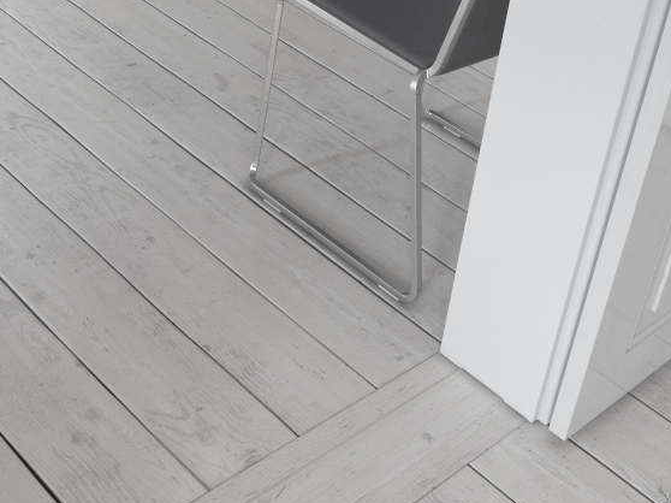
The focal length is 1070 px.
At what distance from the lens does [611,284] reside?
4.98 ft

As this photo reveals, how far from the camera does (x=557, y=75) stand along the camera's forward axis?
4.82 ft

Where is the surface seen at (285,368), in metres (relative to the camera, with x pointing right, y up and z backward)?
(-0.08, -0.20, -1.83)

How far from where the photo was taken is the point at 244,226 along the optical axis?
2137 mm

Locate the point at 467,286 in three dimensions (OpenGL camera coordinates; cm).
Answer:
(22, -6, -177)

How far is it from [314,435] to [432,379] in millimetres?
243

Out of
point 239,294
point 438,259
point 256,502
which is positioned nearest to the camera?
point 256,502

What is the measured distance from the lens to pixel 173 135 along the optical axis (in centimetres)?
238

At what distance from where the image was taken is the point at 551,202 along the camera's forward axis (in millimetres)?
1565

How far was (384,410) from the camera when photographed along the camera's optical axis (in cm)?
177

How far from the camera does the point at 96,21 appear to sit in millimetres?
2808

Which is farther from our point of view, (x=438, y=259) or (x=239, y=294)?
(x=438, y=259)

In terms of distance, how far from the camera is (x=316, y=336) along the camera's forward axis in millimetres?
1901

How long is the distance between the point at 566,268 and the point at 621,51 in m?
0.36

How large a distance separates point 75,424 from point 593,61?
3.12 ft

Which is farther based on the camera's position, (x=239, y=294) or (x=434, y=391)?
(x=239, y=294)

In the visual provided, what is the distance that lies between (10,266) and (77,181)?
298 mm

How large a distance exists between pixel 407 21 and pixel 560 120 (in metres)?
0.53

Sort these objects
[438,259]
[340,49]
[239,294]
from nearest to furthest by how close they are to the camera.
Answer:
[239,294] → [438,259] → [340,49]

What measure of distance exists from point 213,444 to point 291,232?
0.57m

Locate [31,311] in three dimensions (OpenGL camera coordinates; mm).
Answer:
(-520, -100, -1893)

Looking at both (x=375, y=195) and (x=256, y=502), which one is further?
(x=375, y=195)

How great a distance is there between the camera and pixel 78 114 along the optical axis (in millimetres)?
2415
